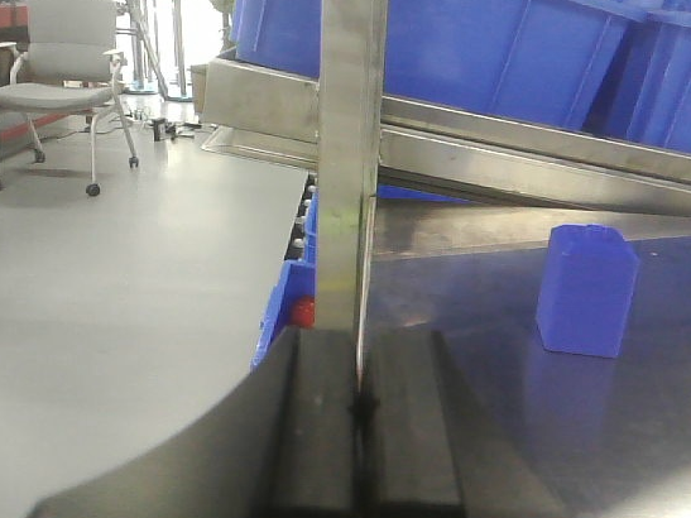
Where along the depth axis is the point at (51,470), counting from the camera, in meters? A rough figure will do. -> Around 1.34 meters.
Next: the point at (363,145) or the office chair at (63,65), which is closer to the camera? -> The point at (363,145).
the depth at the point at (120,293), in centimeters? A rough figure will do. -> Around 204 centimeters.
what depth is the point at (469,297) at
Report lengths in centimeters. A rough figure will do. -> Around 45 centimeters.
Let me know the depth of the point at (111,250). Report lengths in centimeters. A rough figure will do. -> Around 233 centimeters.
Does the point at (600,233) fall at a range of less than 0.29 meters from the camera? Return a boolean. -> False
